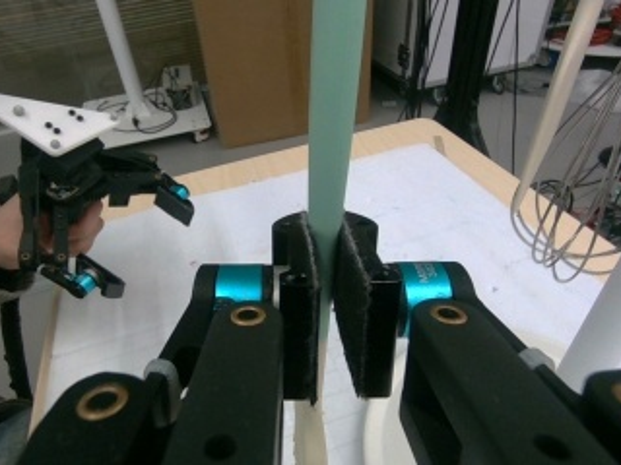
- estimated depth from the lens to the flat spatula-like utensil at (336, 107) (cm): 8
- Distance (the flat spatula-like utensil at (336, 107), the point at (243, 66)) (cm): 185
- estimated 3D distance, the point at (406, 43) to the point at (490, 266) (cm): 194
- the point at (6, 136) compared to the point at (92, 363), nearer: point at (92, 363)
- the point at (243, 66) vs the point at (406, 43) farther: point at (406, 43)
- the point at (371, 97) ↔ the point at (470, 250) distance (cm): 200
